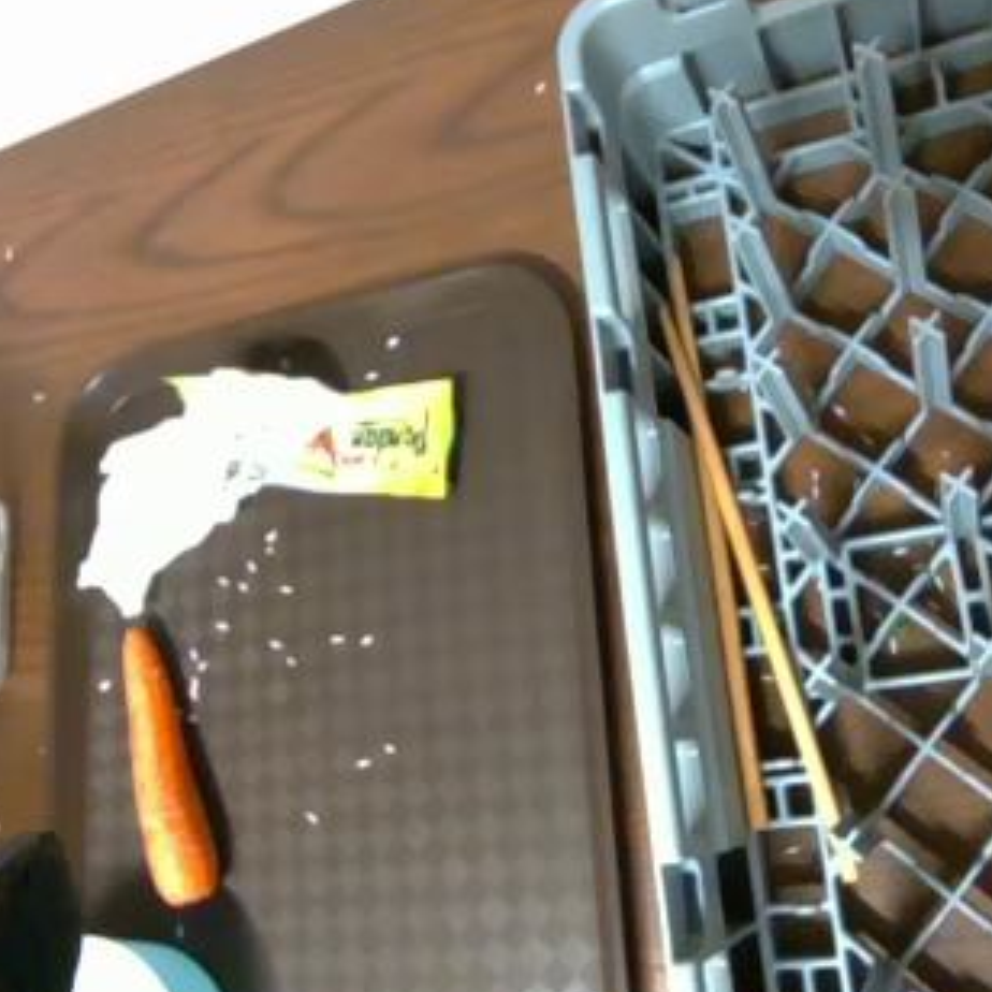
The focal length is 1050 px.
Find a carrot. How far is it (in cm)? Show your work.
Location: (162, 774)
Endpoints: (123, 642), (194, 900)
Span in the image = √((194 - 123)² + (900 - 642)²) = 268 px
Actual span ≈ 13.2 cm
Depth = focal length · actual span / span in the image = 1050 · 13.2 / 268 = 51.7 cm
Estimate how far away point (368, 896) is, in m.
0.466
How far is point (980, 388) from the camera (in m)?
0.412
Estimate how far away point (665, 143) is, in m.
0.465
